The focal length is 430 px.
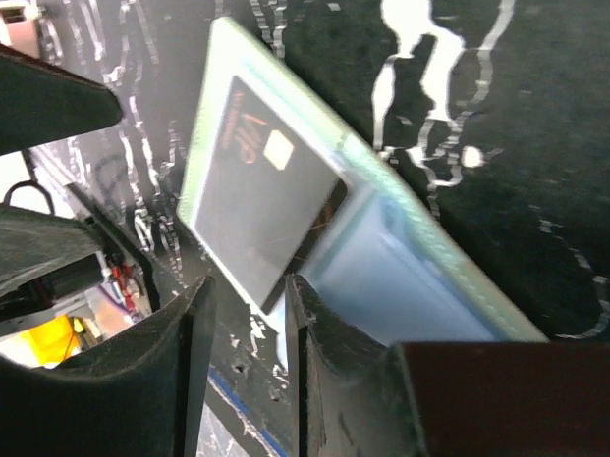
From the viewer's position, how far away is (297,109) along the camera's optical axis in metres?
0.122

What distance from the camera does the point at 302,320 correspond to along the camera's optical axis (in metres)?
0.099

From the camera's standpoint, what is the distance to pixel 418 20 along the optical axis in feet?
0.308

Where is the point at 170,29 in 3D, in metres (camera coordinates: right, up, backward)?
(-0.055, 0.081, -0.170)

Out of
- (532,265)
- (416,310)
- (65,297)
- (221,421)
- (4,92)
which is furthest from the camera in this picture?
(65,297)

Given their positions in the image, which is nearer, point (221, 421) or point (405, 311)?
point (405, 311)

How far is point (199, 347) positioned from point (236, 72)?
0.281 ft

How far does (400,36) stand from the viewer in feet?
0.322

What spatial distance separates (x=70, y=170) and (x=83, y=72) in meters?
0.175

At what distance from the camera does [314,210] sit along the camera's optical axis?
0.434ft

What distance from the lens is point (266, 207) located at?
14.8 cm

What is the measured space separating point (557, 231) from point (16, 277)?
147 millimetres

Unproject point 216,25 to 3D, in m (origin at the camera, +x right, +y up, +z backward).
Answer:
(-0.028, 0.064, -0.132)

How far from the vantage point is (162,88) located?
195 millimetres

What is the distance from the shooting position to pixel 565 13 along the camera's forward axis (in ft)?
0.246

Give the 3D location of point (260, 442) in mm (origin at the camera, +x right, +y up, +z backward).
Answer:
(-29, -140, -272)

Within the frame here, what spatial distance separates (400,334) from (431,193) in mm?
43

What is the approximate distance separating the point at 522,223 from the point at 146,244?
0.267 metres

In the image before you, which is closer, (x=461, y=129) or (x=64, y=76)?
(x=461, y=129)

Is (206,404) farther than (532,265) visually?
Yes

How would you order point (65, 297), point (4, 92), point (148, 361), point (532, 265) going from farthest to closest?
point (65, 297)
point (4, 92)
point (532, 265)
point (148, 361)

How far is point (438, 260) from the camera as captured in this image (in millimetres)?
108

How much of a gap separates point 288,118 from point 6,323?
31.9cm
